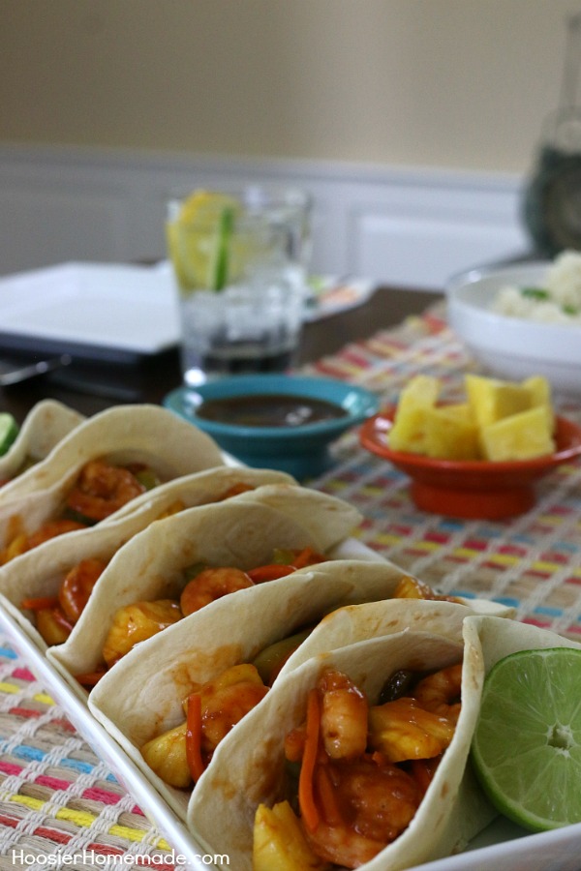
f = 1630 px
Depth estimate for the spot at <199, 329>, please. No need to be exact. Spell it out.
Nine hundred eighty-seven millimetres.
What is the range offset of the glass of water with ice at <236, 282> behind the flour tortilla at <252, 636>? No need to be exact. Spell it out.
Four hundred forty-nine millimetres.
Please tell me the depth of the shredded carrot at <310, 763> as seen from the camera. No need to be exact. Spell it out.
Five hundred one millimetres.
